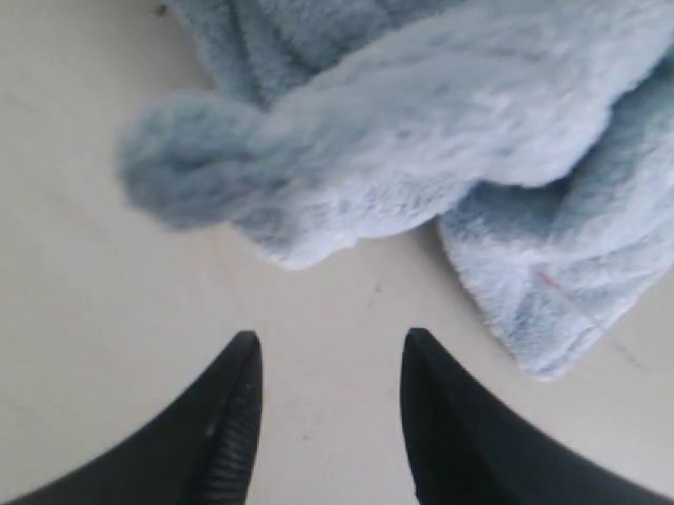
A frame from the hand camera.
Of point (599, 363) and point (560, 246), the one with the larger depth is point (599, 363).
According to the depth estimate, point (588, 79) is 10 cm from the camera.
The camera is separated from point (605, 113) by 11 cm.
